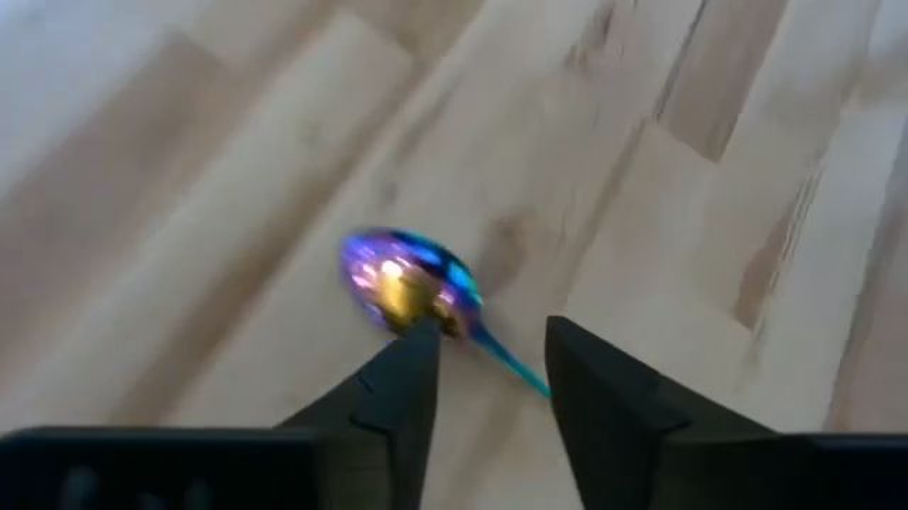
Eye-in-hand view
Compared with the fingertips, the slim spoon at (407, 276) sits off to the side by 1in left.
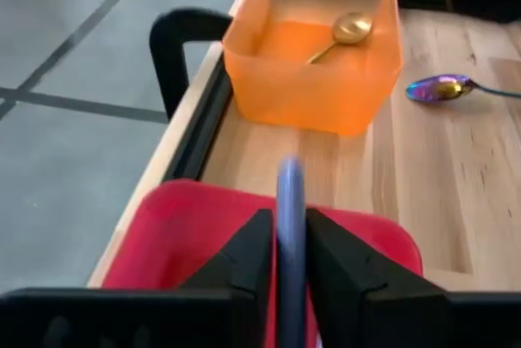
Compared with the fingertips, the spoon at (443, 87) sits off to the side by 6in right.
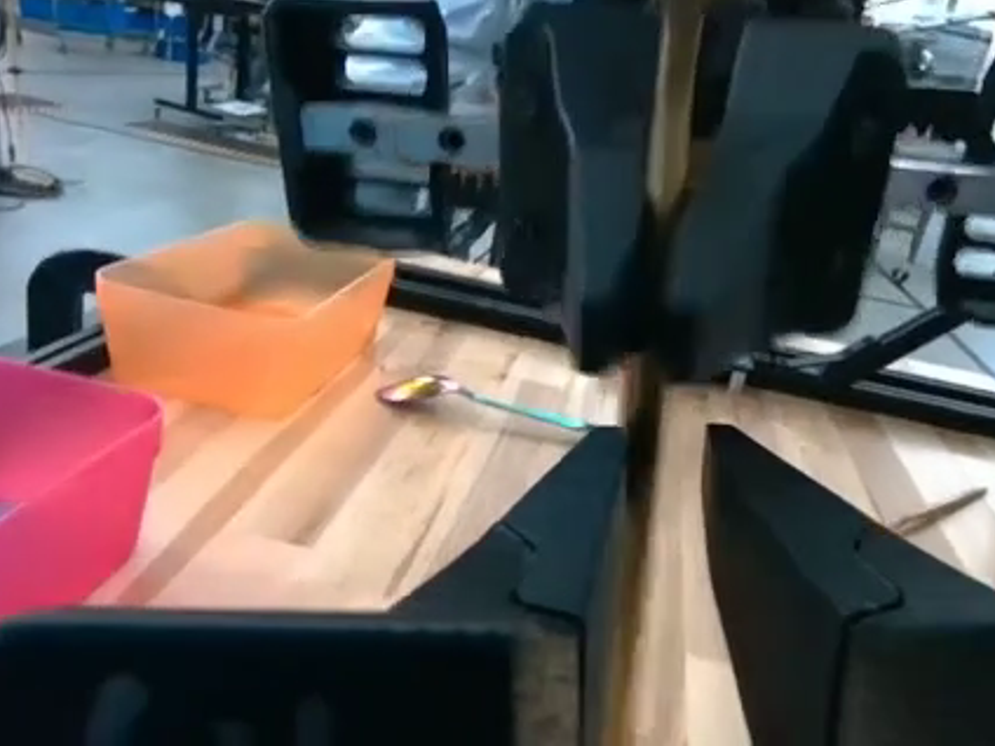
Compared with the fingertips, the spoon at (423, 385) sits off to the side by 5in left.
